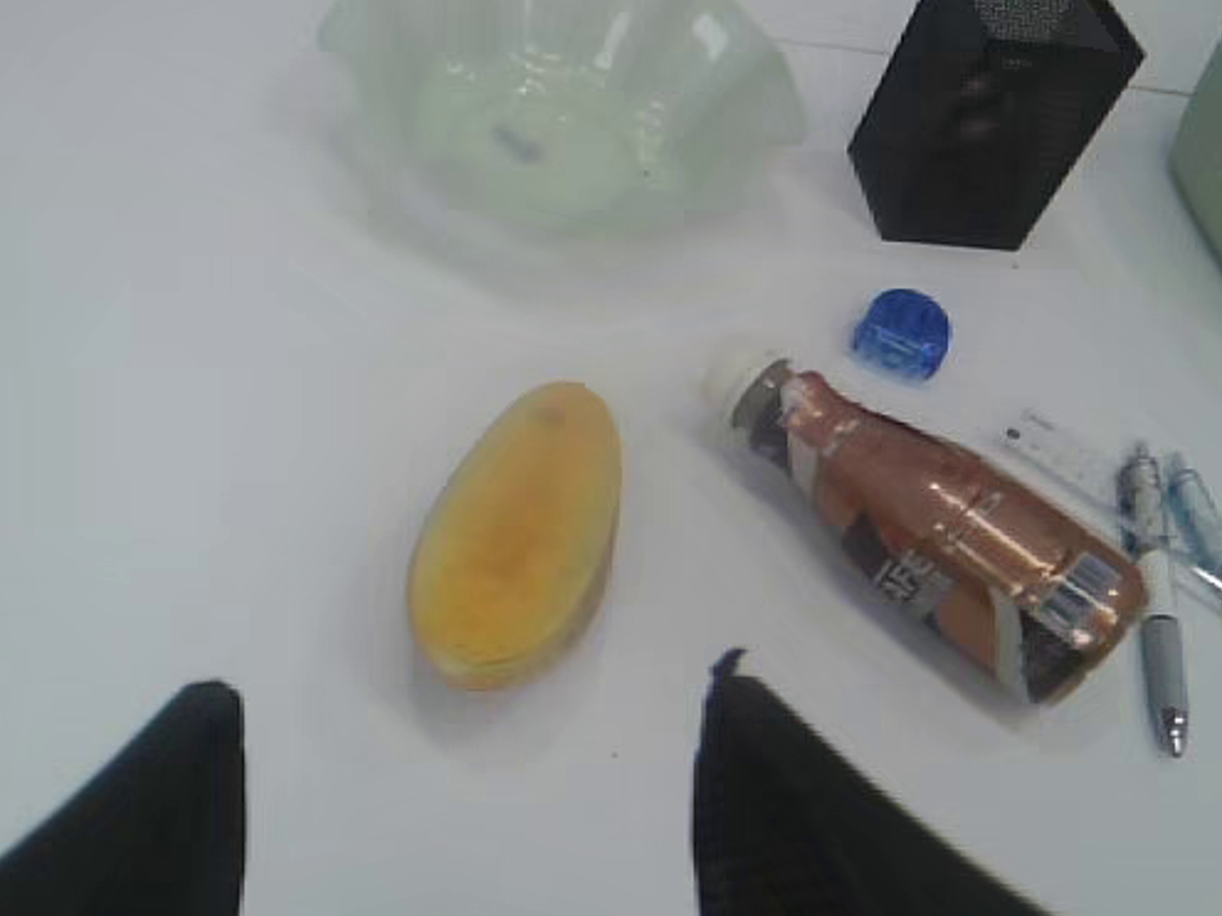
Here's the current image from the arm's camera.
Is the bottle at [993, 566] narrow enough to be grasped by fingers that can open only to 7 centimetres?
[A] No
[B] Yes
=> [B]
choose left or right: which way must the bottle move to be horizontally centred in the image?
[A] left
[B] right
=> [A]
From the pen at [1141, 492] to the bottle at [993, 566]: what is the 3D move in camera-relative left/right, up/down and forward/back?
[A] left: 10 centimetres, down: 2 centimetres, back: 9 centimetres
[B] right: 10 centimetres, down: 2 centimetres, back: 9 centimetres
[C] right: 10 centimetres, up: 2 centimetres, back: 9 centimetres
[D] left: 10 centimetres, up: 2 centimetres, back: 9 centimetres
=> [A]
